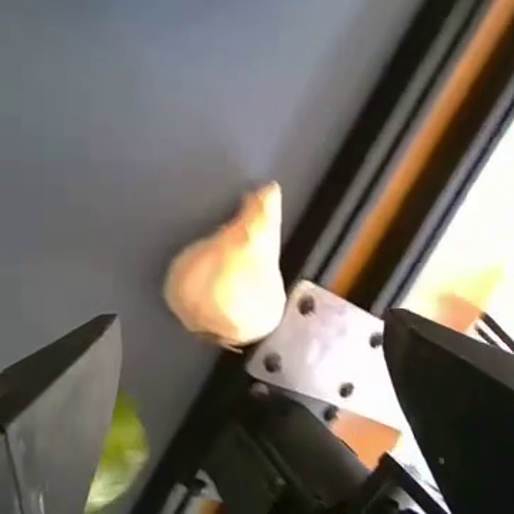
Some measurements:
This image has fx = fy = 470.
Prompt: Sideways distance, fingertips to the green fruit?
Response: Left: 4.0 cm

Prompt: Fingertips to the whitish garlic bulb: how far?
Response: 7.6 cm

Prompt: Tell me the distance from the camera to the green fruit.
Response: 18.1 cm

